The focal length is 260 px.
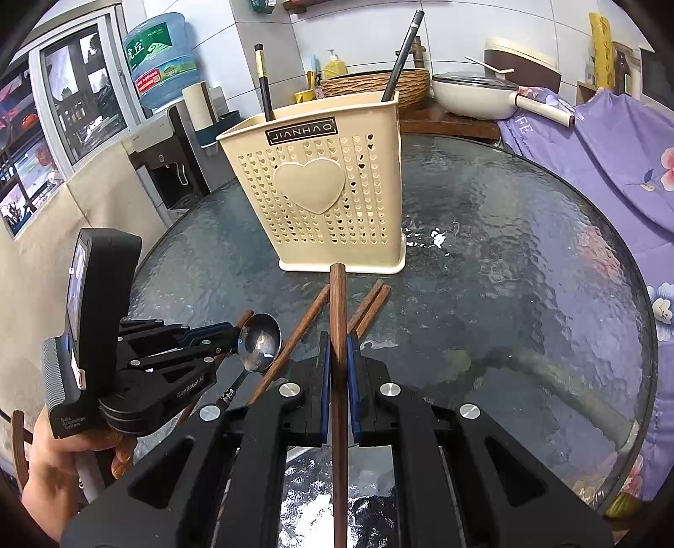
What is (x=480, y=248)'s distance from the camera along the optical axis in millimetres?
249

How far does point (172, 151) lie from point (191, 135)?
9.1 cm

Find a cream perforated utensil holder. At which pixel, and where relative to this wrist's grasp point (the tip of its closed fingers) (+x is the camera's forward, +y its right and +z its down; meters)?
(324,190), offset (0.065, -0.011, -0.100)

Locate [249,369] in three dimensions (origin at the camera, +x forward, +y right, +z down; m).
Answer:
(0.197, -0.073, 0.081)

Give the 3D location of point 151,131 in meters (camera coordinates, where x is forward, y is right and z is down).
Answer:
(0.655, -0.667, -0.507)

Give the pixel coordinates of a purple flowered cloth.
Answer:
(606, 160)

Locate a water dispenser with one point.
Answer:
(169, 126)

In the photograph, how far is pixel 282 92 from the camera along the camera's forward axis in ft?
2.880

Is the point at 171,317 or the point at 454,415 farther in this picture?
the point at 171,317

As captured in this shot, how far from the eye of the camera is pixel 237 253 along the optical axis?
1.076 feet

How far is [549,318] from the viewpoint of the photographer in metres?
0.172

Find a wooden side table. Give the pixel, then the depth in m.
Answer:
(442,122), 0.593 m

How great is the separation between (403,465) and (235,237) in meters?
0.364

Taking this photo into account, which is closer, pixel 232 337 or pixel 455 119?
pixel 232 337

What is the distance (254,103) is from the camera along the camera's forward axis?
2.590 feet

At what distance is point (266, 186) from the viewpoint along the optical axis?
0.202 metres

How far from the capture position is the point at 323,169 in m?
0.180

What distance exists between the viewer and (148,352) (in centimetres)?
15.1

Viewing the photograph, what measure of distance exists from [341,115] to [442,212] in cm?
20.6

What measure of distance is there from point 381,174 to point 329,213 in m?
0.057
